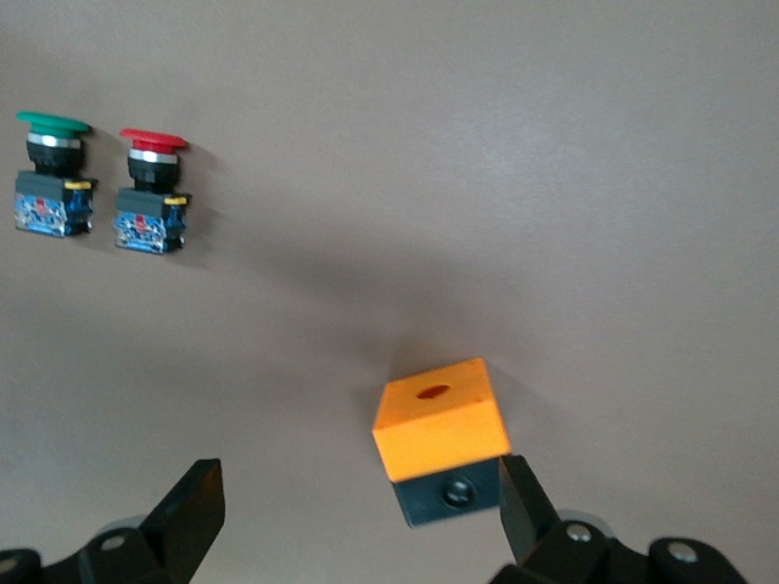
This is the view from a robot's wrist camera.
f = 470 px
Give the pixel coordinates of a red button. Answer "N/A" if you can't see it.
(152,195)
Give a pixel on the green-capped button, and its distance along the optical axis in inches. Answer "N/A" if you can't see it.
(52,177), 12.1 inches
Point to an orange box. Answer "N/A" if you can't see it.
(438,426)
